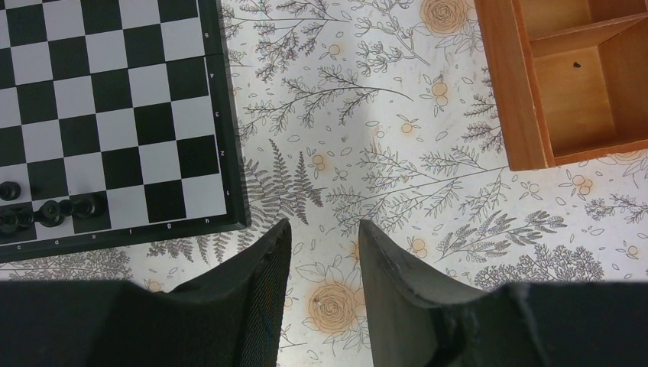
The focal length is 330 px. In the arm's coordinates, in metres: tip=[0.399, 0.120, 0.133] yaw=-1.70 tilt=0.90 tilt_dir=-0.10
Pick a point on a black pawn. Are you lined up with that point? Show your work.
Black pawn: at (10, 187)
Going straight down, the gripper lands at: (333, 213)
Error right in the picture ~ -0.261 m
Error up in the picture ~ 0.024 m
Picture right, in the arm's axes = (cos(yaw), sin(yaw)) = (cos(-1.70), sin(-1.70)) = (-0.129, -0.992)
Picture up, in the arm's axes = (-sin(yaw), cos(yaw)) = (0.992, -0.129)
Move = error right * picture right + error up * picture up = -0.261 * (-0.129, -0.992) + 0.024 * (0.992, -0.129) = (0.057, 0.256) m
Target = tip + move = (0.399, 0.120) + (0.057, 0.256) = (0.456, 0.376) m
Length of the move = sqrt(0.057**2 + 0.256**2) = 0.262 m
Lined up (within 0.02 m)? 0.262 >= 0.02, so no
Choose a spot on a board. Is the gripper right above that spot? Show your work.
Board: at (118, 135)
Going straight down, the gripper lands at: (333, 213)
Error right in the picture ~ -0.175 m
Error up in the picture ~ 0.065 m
Picture right, in the arm's axes = (cos(yaw), sin(yaw)) = (cos(-1.70), sin(-1.70)) = (-0.129, -0.992)
Picture up, in the arm's axes = (-sin(yaw), cos(yaw)) = (0.992, -0.129)
Move = error right * picture right + error up * picture up = -0.175 * (-0.129, -0.992) + 0.065 * (0.992, -0.129) = (0.087, 0.165) m
Target = tip + move = (0.399, 0.120) + (0.087, 0.165) = (0.486, 0.285) m
Length of the move = sqrt(0.087**2 + 0.165**2) = 0.187 m
Lined up (within 0.02 m)? 0.187 >= 0.02, so no
